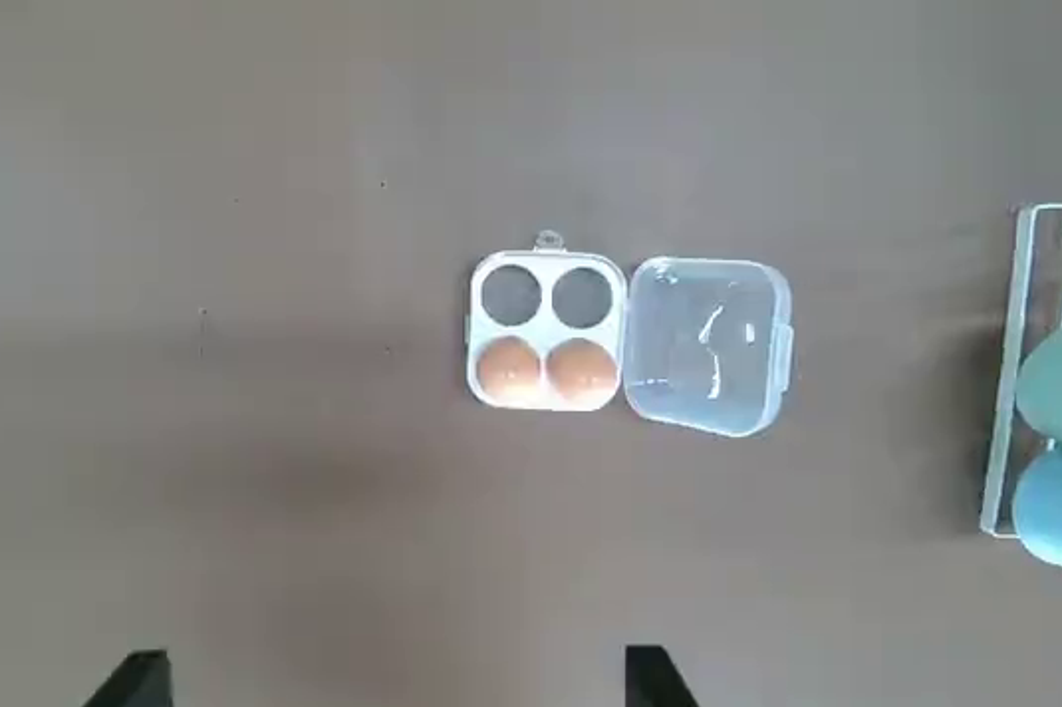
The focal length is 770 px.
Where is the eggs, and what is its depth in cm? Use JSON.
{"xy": [582, 370], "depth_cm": 50.6}
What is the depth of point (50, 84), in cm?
53.4
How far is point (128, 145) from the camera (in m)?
0.54
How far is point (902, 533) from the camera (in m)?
0.56
